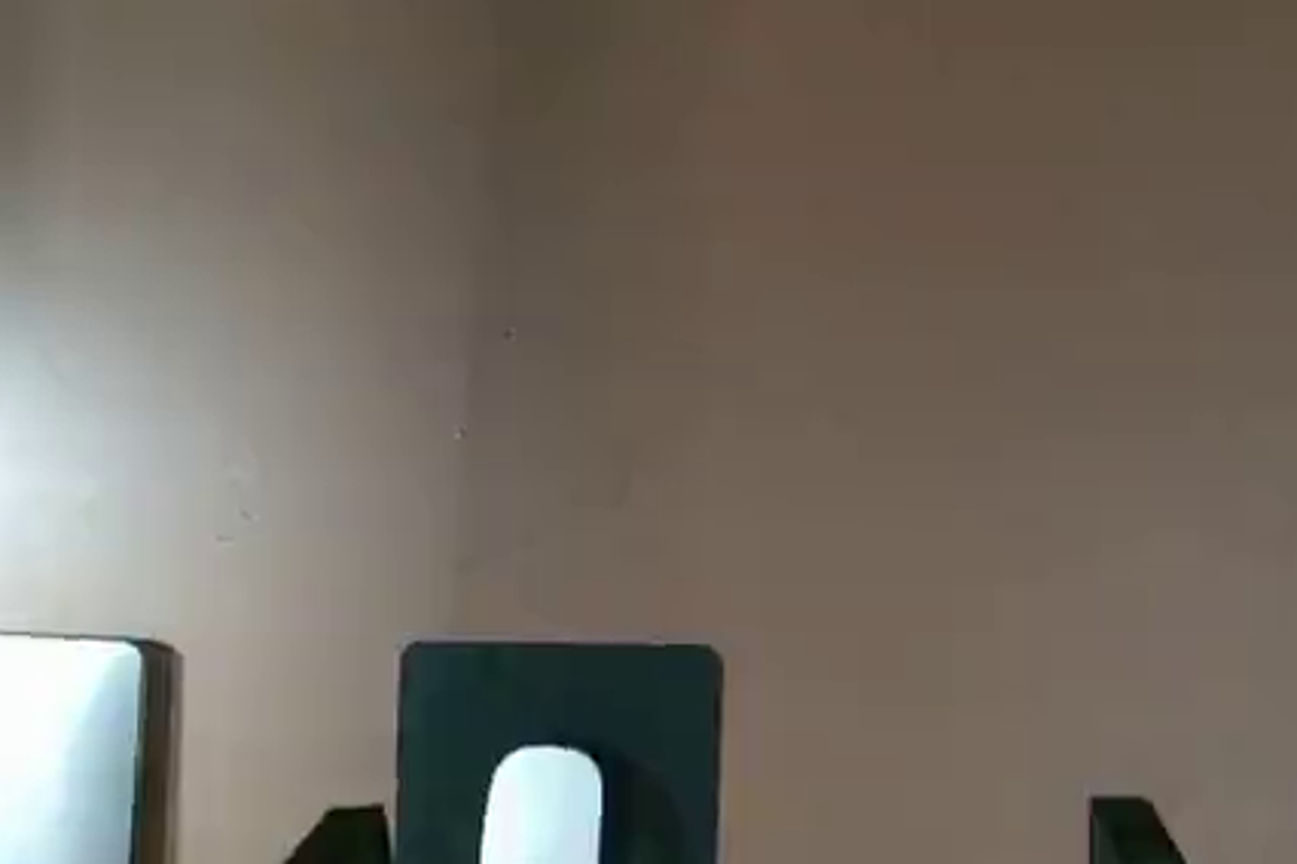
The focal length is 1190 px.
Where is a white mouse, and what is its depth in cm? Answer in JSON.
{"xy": [544, 798], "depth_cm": 58.6}
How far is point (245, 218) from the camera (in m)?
0.594
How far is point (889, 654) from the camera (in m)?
0.625
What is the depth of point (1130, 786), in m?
0.637
